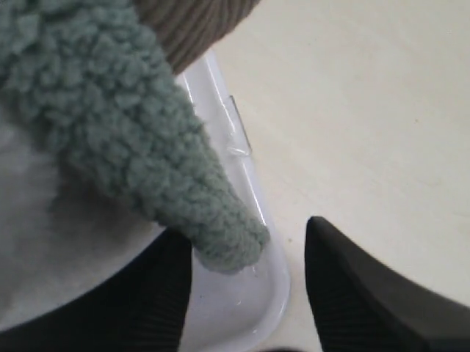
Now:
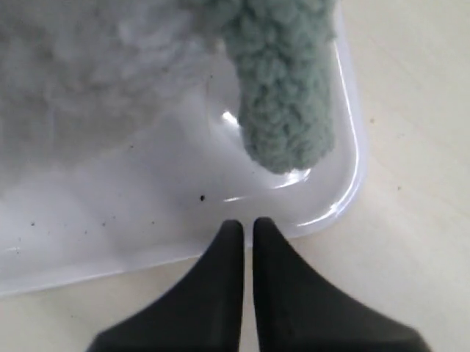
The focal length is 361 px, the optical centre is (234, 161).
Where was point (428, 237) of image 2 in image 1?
hidden
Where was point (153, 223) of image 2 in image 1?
hidden
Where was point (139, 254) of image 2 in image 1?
out of view
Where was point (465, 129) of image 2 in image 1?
[362, 218]
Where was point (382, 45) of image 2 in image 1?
[289, 161]
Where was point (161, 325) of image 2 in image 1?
on the gripper
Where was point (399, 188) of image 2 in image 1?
hidden
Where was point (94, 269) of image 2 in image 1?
out of view
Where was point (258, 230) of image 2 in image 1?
on the gripper
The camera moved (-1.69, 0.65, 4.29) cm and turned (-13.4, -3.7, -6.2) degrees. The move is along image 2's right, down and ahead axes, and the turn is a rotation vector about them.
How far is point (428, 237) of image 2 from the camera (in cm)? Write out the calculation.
Same point in image 1: hidden, so can't triangulate
Depth: about 16.2 cm
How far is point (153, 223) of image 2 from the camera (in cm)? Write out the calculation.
Same point in image 1: hidden, so can't triangulate
Depth: about 16.1 cm
